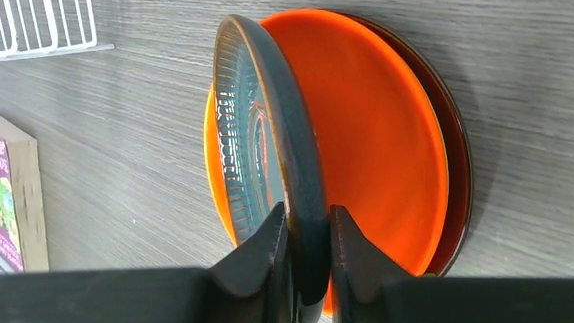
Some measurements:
sideways offset the orange plate at 383,157 vs gripper Right: 3.0cm
What's the camera's distance to the orange plate at 383,157? 17.6cm
